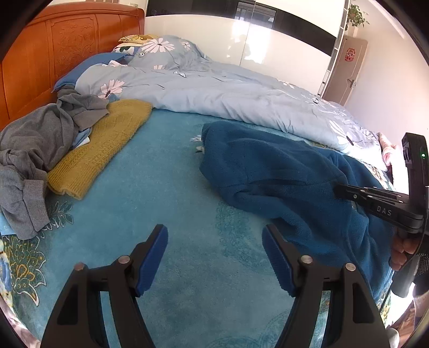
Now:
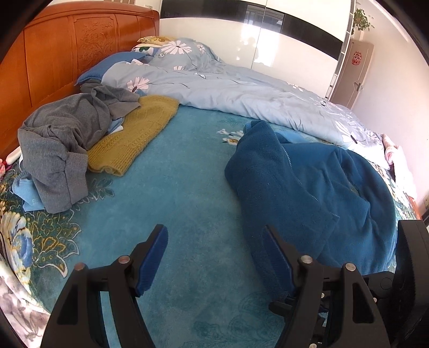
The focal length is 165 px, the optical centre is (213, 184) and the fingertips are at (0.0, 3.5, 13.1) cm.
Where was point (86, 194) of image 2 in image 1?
[47, 221]
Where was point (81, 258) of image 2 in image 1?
[48, 290]
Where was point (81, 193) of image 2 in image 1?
[43, 221]
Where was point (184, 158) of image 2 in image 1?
[148, 175]
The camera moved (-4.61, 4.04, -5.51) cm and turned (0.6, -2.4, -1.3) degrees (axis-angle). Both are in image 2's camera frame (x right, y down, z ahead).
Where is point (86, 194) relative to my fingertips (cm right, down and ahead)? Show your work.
In image 1: (47, 221)
Lens distortion: too large to triangulate
Depth ~ 23.3 cm
Right of the camera ~ -23.1 cm
Down from the camera ~ 1.7 cm
From the fingertips = (right, down, depth) - fingertips = (-23.1, 1.7, 23.3) - (0.0, 3.5, 13.1) = (-23.1, -1.8, 10.2) cm
Between the fingers? no
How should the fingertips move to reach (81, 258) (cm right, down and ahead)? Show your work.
In image 1: (48, 290)
Lens distortion: too large to triangulate
Depth ~ 16.8 cm
Right of the camera ~ -19.8 cm
Down from the camera ~ 11.1 cm
From the fingertips = (right, down, depth) - fingertips = (-19.8, 11.1, 16.8) - (0.0, 3.5, 13.1) = (-19.8, 7.6, 3.7) cm
Between the fingers? no
